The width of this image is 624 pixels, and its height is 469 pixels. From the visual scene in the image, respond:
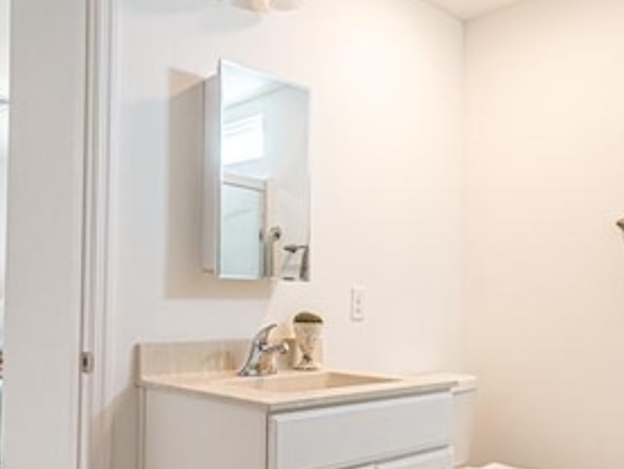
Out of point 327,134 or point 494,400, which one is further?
point 494,400

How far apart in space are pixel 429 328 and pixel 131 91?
1635mm

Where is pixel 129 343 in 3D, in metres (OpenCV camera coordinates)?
(-0.51, 0.31, 1.70)

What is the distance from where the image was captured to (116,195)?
1.69 metres

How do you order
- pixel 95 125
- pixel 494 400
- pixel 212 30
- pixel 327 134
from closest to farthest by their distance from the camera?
1. pixel 95 125
2. pixel 212 30
3. pixel 327 134
4. pixel 494 400

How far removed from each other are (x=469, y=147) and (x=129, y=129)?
178 cm

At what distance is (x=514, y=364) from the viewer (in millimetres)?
2814

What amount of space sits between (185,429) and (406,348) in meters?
1.31

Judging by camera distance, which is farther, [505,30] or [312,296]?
[505,30]

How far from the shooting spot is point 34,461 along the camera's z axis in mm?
1985

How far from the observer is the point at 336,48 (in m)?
2.47

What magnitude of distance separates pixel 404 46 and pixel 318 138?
2.28 feet

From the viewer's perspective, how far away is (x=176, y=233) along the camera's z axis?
186cm

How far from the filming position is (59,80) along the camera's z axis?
203 cm

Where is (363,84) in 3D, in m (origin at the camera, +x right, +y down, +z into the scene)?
(0.18, -0.57, 2.57)

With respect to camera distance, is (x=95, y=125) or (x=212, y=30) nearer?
(x=95, y=125)

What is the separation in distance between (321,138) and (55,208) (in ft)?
3.21

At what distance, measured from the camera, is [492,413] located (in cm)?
285

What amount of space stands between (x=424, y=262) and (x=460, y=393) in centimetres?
57

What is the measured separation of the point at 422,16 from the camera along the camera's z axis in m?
2.91

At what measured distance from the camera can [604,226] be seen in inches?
104

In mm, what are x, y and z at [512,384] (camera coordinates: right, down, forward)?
(834, 649, 2806)

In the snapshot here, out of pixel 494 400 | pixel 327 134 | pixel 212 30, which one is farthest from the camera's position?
pixel 494 400
